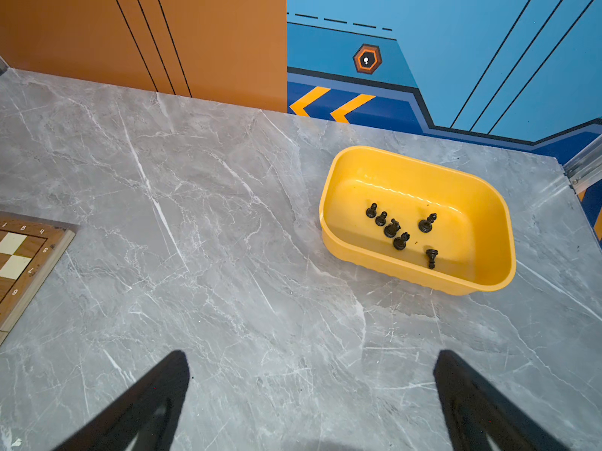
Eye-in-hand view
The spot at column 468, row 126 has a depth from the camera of 468 millimeters.
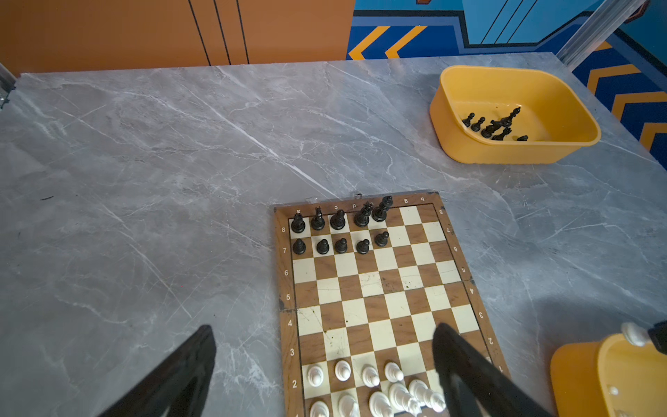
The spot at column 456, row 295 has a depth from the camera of 282 millimeters.
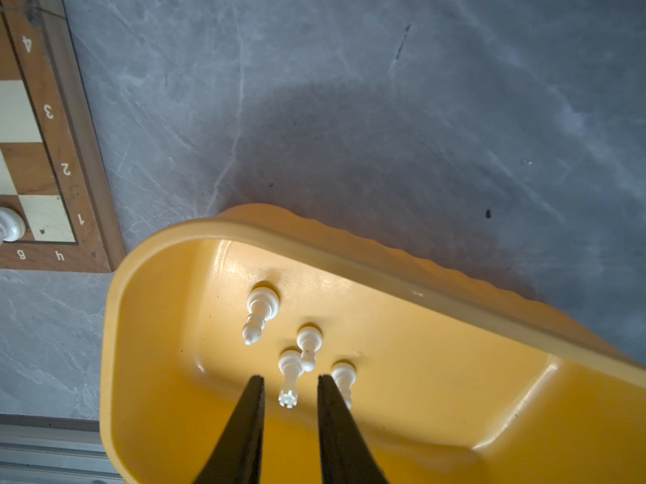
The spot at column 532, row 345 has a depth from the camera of 96 millimeters.
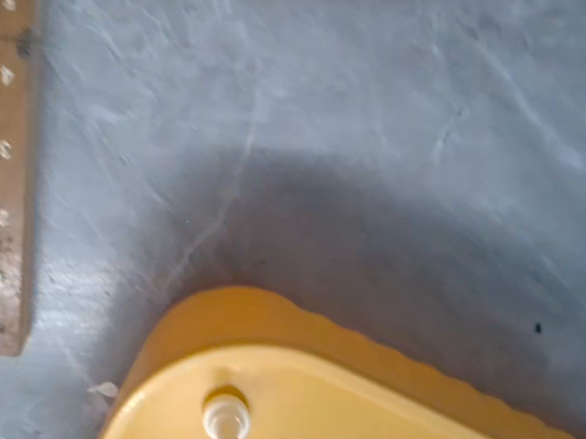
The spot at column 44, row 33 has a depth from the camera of 184 millimeters.
